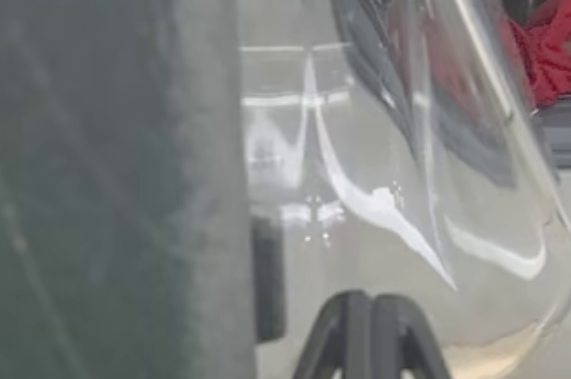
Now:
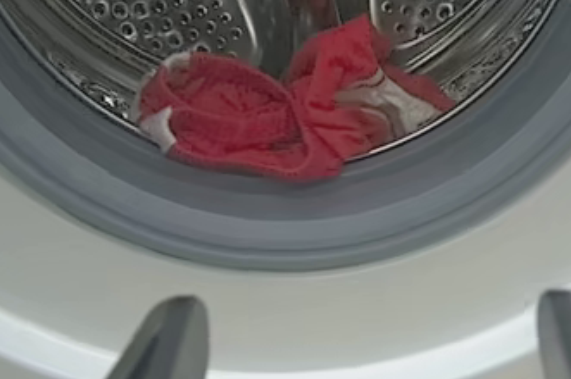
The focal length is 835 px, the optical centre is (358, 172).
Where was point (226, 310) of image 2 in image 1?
[451, 183]
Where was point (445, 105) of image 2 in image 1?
out of view
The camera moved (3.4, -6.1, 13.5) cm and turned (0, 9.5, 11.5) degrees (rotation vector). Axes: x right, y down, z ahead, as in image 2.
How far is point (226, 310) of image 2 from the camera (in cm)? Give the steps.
Same point in image 1: (451, 183)
Lens distortion: small
With the camera's turn undone = (451, 183) rotated by (0, -9.5, -11.5) degrees = (313, 178)
Parallax in y = 178 - 310 = -132 px
Pixels from centre = 178 - 172 = 6 px
Depth = (focal length * move down - pixels from centre * move ahead) / parallax = (835 * (-6.1) - 6 * 13.5) / (-132) = (-5093.5 - 81) / (-132) = -5174.5 / (-132) = 39.2 cm
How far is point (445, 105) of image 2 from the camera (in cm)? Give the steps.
Same point in image 1: out of view, so can't triangulate
Estimated depth: about 42.0 cm
